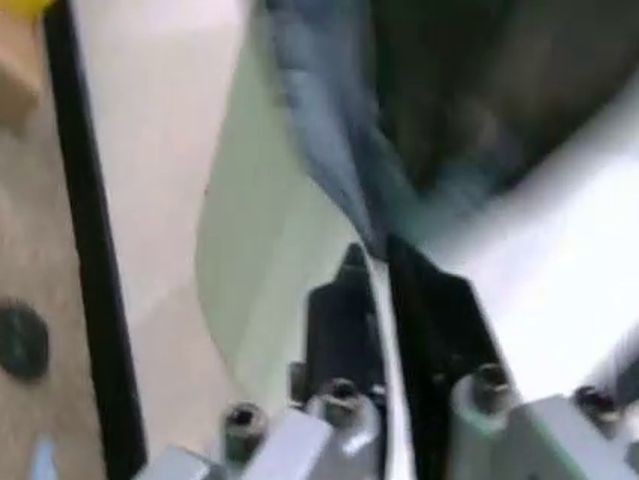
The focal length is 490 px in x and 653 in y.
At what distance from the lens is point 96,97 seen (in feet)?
2.22

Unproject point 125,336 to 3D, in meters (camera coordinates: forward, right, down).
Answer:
(0.557, -0.221, 0.083)

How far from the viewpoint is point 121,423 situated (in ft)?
1.72

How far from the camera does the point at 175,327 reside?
21.39 inches

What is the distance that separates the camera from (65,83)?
65.6cm

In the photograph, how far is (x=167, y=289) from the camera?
1.830 feet

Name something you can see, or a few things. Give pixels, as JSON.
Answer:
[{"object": "bag", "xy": [483, 36]}, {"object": "pale trash bin", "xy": [256, 232]}]

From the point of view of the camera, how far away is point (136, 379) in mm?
540

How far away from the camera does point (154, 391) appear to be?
0.53m

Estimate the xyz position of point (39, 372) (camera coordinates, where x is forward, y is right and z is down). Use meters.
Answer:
(0.482, -0.277, 0.099)

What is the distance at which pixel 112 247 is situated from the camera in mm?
597
